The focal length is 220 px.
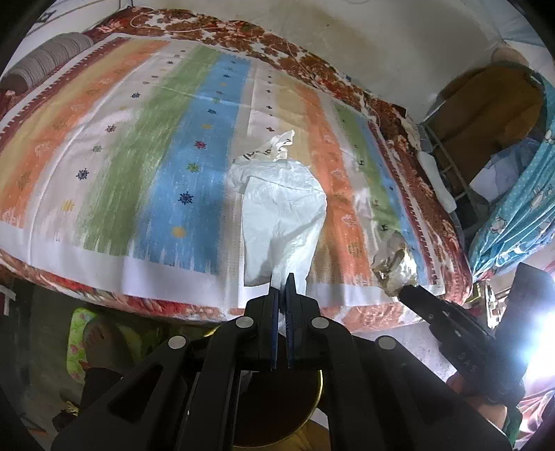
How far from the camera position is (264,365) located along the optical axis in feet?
0.198

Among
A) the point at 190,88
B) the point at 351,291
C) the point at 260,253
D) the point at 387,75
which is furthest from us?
the point at 387,75

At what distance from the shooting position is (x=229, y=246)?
0.299 metres

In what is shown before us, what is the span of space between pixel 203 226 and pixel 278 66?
834mm

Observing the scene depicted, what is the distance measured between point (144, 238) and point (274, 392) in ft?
1.336

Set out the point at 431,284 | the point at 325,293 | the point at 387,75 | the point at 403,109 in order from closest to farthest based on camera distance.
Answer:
the point at 325,293, the point at 431,284, the point at 387,75, the point at 403,109

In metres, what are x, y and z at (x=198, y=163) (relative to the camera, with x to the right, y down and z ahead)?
(-0.134, -0.106, 0.339)

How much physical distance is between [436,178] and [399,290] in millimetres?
1154

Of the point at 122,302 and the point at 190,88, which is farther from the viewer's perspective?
the point at 190,88

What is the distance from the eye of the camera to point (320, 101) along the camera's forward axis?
0.747 meters

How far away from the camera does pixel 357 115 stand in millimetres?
879

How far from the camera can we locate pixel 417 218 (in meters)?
0.677

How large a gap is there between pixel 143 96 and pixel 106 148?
17.4 centimetres

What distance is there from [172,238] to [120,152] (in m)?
0.184

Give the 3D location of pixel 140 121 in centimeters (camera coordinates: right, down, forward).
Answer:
(-26.4, -20.1, 31.6)

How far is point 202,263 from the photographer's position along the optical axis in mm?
272

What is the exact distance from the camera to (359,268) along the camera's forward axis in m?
0.411

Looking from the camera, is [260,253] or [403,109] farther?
[403,109]

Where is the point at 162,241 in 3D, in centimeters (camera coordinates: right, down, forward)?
(-15.2, 2.1, 25.4)

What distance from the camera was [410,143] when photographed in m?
1.045

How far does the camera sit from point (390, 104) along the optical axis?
3.522 ft

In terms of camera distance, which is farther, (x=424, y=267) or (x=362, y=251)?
(x=424, y=267)

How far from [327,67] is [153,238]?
1.182 m
